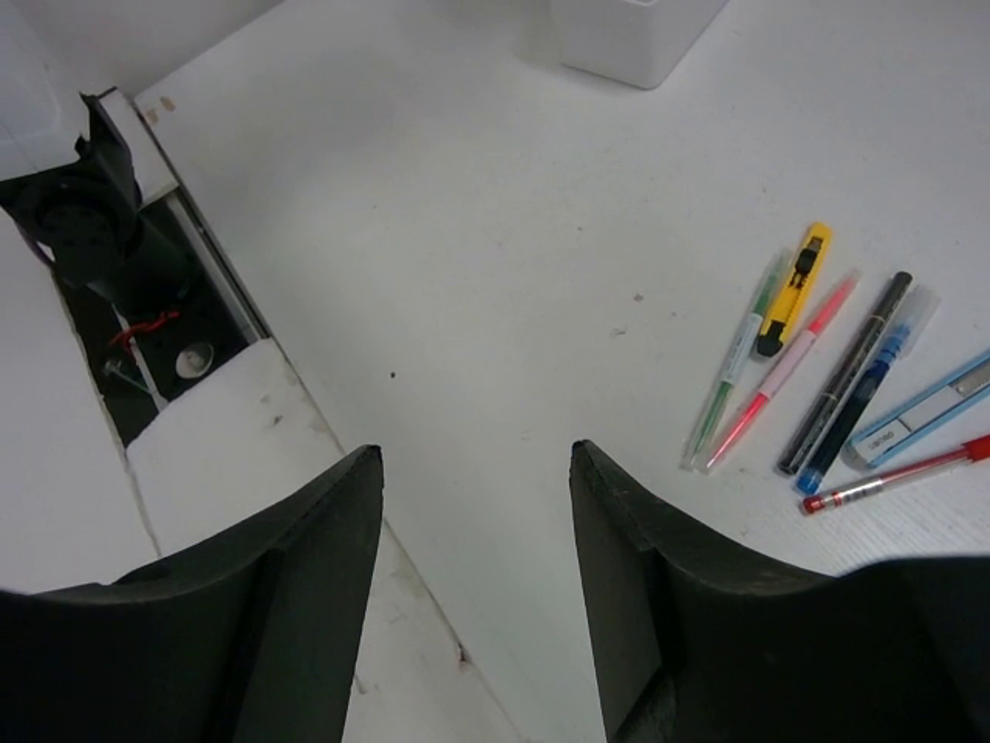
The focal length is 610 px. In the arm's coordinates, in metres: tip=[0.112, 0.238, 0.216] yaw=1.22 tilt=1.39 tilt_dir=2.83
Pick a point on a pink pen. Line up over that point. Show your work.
Pink pen: pixel (802, 344)
Going straight down, the gripper lands at: (572, 594)
Error right in the picture: about 0.142 m
Error up in the picture: about 0.125 m
Picture right, in the arm's axes = (cos(yaw), sin(yaw)) = (cos(1.22), sin(1.22)) = (0.344, 0.939)
Picture up, in the arm's axes = (-sin(yaw), cos(yaw)) = (-0.939, 0.344)
Move = error right * picture right + error up * picture up = 0.142 * (0.344, 0.939) + 0.125 * (-0.939, 0.344) = (-0.069, 0.176) m
Target = tip + move = (0.112, 0.238) + (-0.069, 0.176) = (0.043, 0.414) m
Distance to move = sqrt((-0.069)^2 + 0.176^2) = 0.189 m
Lined up to begin with (within 0.02 m)? 0.189 >= 0.02, so no
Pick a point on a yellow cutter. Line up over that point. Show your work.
Yellow cutter: pixel (785, 310)
Going straight down, the gripper lands at: (572, 594)
Error right in the picture: about 0.138 m
Error up in the picture: about 0.150 m
Picture right, in the arm's axes = (cos(yaw), sin(yaw)) = (cos(1.22), sin(1.22)) = (0.344, 0.939)
Picture up, in the arm's axes = (-sin(yaw), cos(yaw)) = (-0.939, 0.344)
Move = error right * picture right + error up * picture up = 0.138 * (0.344, 0.939) + 0.150 * (-0.939, 0.344) = (-0.093, 0.181) m
Target = tip + move = (0.112, 0.238) + (-0.093, 0.181) = (0.019, 0.419) m
Distance to move = sqrt((-0.093)^2 + 0.181^2) = 0.203 m
Lined up to begin with (within 0.02 m)? 0.203 >= 0.02, so no
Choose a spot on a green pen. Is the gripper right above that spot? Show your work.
Green pen: pixel (733, 364)
Going straight down, the gripper lands at: (572, 594)
Error right in the picture: about 0.103 m
Error up in the picture: about 0.118 m
Picture right, in the arm's axes = (cos(yaw), sin(yaw)) = (cos(1.22), sin(1.22)) = (0.344, 0.939)
Picture up, in the arm's axes = (-sin(yaw), cos(yaw)) = (-0.939, 0.344)
Move = error right * picture right + error up * picture up = 0.103 * (0.344, 0.939) + 0.118 * (-0.939, 0.344) = (-0.075, 0.137) m
Target = tip + move = (0.112, 0.238) + (-0.075, 0.137) = (0.037, 0.375) m
Distance to move = sqrt((-0.075)^2 + 0.137^2) = 0.156 m
Lined up (within 0.02 m)? 0.156 >= 0.02, so no
